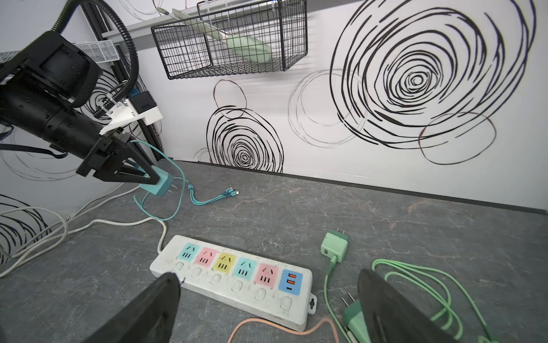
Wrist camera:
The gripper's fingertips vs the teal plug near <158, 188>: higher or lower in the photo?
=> The gripper's fingertips are lower in the photo.
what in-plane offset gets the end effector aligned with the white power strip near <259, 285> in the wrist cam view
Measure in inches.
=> Getting the TCP in line with the white power strip near <259, 285> takes 0.6 in left and 8.2 in down.
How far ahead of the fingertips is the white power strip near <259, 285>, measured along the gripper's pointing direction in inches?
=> The remaining forward travel before the fingers are even with the white power strip near <259, 285> is 5.5 in.
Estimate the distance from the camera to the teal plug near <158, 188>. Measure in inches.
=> The range from the camera to the teal plug near <158, 188> is 14.3 in.
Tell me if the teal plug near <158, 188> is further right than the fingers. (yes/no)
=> No
